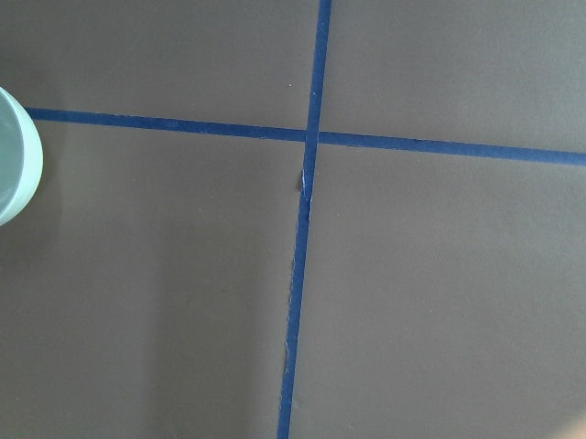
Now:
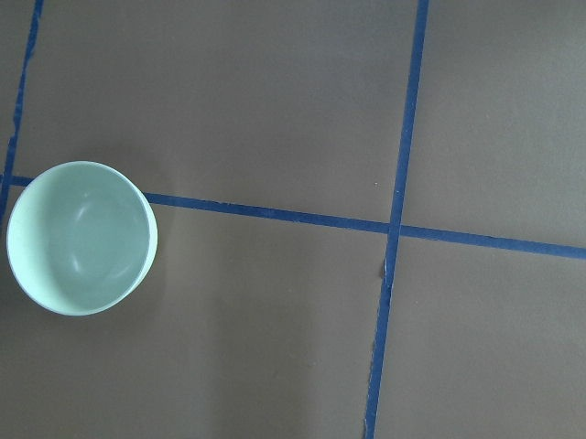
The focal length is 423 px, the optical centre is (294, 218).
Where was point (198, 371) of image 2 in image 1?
[103, 304]
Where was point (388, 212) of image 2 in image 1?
[305, 118]
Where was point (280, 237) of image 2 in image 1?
[186, 151]
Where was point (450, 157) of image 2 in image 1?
[371, 53]
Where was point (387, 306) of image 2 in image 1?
[307, 222]
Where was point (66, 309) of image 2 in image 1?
out of view
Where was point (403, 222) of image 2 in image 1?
[321, 128]
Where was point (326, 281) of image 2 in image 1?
[239, 197]
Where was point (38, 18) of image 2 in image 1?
out of view
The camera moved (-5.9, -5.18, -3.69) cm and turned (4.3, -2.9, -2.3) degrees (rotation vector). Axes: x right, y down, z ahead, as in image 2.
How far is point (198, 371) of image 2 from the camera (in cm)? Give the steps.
In image 1: (103, 304)
Lens distortion: small
Corrected for the turn = (103, 304) rotated by (-4.3, 2.9, 2.3) degrees = (121, 328)
Parallax in x = 121 - 198 = -77 px
Pixels from centre = 121 - 294 = -173 px
Depth = (focal length × move right - pixels from centre × move ahead) / parallax = (423 × (-5.9) - (-173) × (-3.69)) / (-77) = (-2495.7 - 638.37) / (-77) = -3134.07 / (-77) = 40.7 cm
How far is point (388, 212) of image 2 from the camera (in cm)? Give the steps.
In image 1: (305, 118)
Lens distortion: small
Corrected for the turn = (305, 118) rotated by (-4.3, 2.9, 2.3) degrees = (329, 152)
Parallax in y = 152 - 212 = -60 px
Pixels from centre = 152 - 218 = -66 px
Depth = (focal length × move down - pixels from centre × move ahead) / parallax = (423 × (-5.18) - (-66) × (-3.69)) / (-60) = (-2191.14 - 243.54) / (-60) = -2434.68 / (-60) = 40.6 cm
